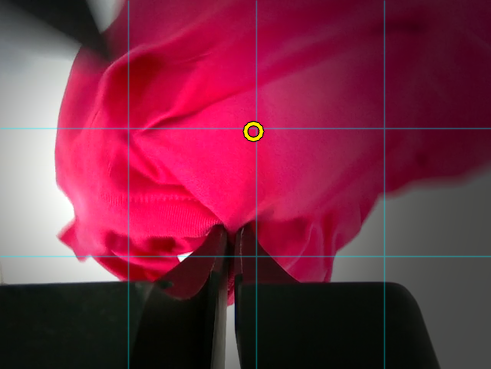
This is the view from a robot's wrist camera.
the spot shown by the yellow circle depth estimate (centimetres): 14.3
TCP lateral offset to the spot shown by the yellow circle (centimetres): 0.8 right
